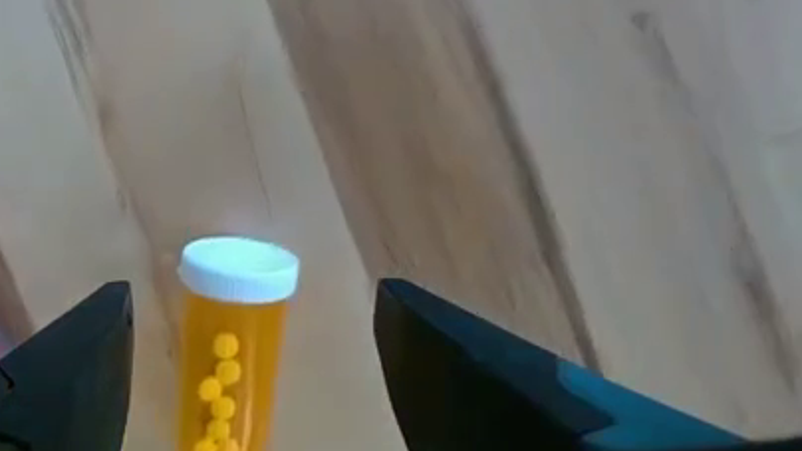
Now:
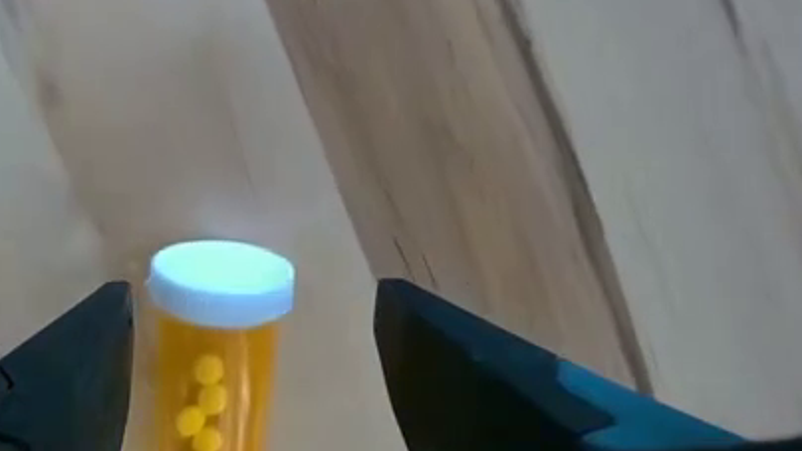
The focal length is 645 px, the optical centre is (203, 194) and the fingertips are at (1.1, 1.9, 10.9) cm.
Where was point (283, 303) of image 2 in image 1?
[290, 287]
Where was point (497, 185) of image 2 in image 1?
[471, 205]
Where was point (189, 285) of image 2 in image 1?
[213, 271]
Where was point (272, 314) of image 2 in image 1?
[281, 295]
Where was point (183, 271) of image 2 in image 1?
[208, 260]
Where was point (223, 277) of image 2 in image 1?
[240, 263]
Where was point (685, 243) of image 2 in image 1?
[631, 260]
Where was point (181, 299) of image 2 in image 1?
[206, 282]
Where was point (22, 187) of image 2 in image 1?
[79, 188]
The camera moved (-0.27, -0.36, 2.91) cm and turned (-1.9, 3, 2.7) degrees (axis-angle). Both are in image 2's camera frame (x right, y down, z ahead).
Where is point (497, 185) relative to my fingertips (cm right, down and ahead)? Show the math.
Same point in image 1: (471, 205)
Lens distortion: small
Without the rotation = (471, 205) rotated by (1.9, -3, -2.7) degrees = (432, 172)
Disparity in x = 432 − 497 = -65 px
Pixels from centre = 432 − 203 = 229 px
Depth = (focal length × move right − pixels from centre × move ahead) / disparity = (645 × (-0.27) − 229 × 2.91) / (-65) = (-174.15 − 666.39) / (-65) = -840.54 / (-65) = 12.9 cm
Right of the camera = (x − centre x) × depth / focal length = (497 − 203) × 12.9 / 645 = 5.9 cm
Down from the camera = (y − centre y) × depth / focal length = (185 − 194) × 12.9 / 645 = -0.2 cm
From the fingertips = (right, down, depth) − fingertips = (5.9, -0.2, 12.9) − (1.1, 1.9, 10.9) = (4.8, -2.1, 2.0) cm
Would the fingertips close on that exact spot? no
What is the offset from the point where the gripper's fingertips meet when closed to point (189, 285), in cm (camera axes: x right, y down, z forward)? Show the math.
Same point in image 1: (213, 271)
Lens distortion: small
Without the rotation = (213, 271) rotated by (1.9, -3, -2.7) degrees = (182, 250)
Disparity in y = 250 − 285 = -35 px
Pixels from centre = 250 − 194 = 56 px
Depth = (focal length × move down − pixels from centre × move ahead) / disparity = (645 × (-0.36) − 56 × 2.91) / (-35) = (-232.2 − 162.96) / (-35) = -395.16 / (-35) = 11.3 cm
Right of the camera = (x − centre x) × depth / focal length = (189 − 203) × 11.3 / 645 = -0.2 cm
Down from the camera = (y − centre y) × depth / focal length = (285 − 194) × 11.3 / 645 = 1.6 cm
From the fingertips = (right, down, depth) − fingertips = (-0.2, 1.6, 11.3) − (1.1, 1.9, 10.9) = (-1.3, -0.3, 0.4) cm
Would the fingertips close on that exact spot? yes
